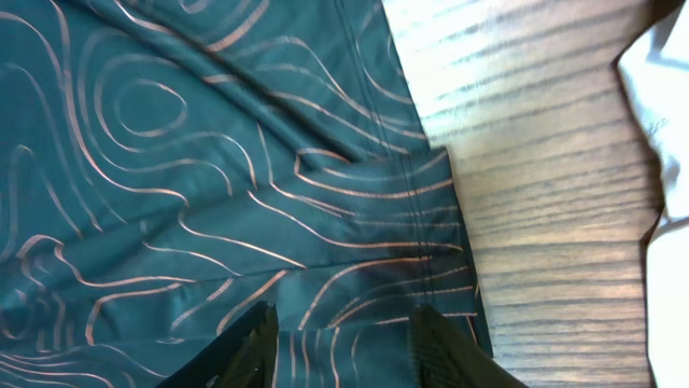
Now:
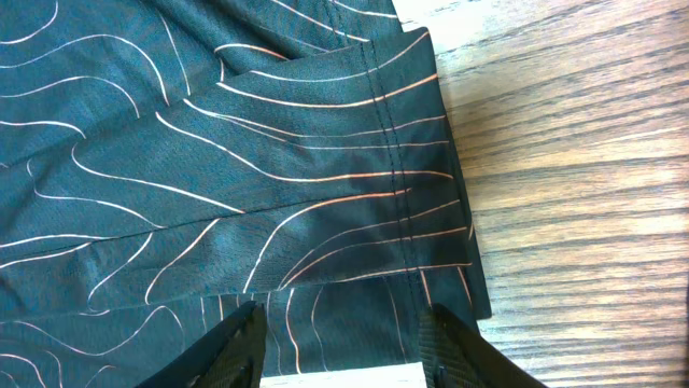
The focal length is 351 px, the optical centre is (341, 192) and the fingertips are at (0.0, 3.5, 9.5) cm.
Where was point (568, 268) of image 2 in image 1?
[553, 322]
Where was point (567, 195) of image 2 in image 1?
[549, 266]
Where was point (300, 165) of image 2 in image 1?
[351, 234]
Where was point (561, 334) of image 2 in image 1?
[550, 377]
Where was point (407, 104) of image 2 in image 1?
[431, 197]
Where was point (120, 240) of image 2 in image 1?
[204, 283]
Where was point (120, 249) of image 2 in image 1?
[203, 290]
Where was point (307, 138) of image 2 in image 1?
[358, 216]
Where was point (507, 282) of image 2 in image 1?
[506, 331]
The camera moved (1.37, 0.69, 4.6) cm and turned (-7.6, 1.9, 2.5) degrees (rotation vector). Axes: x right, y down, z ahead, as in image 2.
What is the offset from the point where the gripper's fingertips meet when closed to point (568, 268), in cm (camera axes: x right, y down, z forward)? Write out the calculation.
In image 1: (553, 322)
Lens distortion: small
With the camera's turn undone = (553, 322) rotated by (7.6, -1.9, -2.5) degrees = (534, 261)
Parallax in x = 534 - 568 = -34 px
Pixels from centre = 534 - 341 = 193 px
Depth = (focal length * move right - pixels from centre * move ahead) / parallax = (351 * 1.37 - 193 * 4.6) / (-34) = (480.87 - 887.8) / (-34) = -406.93 / (-34) = 12.0 cm
Right of the camera = (x - centre x) * depth / focal length = (568 - 341) * 12.0 / 351 = 7.8 cm
Down from the camera = (y - centre y) * depth / focal length = (268 - 192) * 12.0 / 351 = 2.6 cm
From the fingertips = (right, down, depth) - fingertips = (7.8, 2.6, 12.0) - (0.0, 3.5, 9.5) = (7.8, -0.9, 2.5) cm
Between the fingers? no
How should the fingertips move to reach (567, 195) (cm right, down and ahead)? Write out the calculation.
In image 1: (549, 266)
Lens distortion: small
With the camera's turn undone = (549, 266) rotated by (7.6, -1.9, -2.5) degrees = (532, 209)
Parallax in x = 532 - 567 = -35 px
Pixels from centre = 532 - 341 = 191 px
Depth = (focal length * move right - pixels from centre * move ahead) / parallax = (351 * 1.37 - 191 * 4.6) / (-35) = (480.87 - 878.6) / (-35) = -397.73 / (-35) = 11.4 cm
Right of the camera = (x - centre x) * depth / focal length = (567 - 341) * 11.4 / 351 = 7.3 cm
Down from the camera = (y - centre y) * depth / focal length = (195 - 192) * 11.4 / 351 = 0.1 cm
From the fingertips = (right, down, depth) - fingertips = (7.3, 0.1, 11.4) - (0.0, 3.5, 9.5) = (7.3, -3.4, 1.9) cm
Between the fingers? no
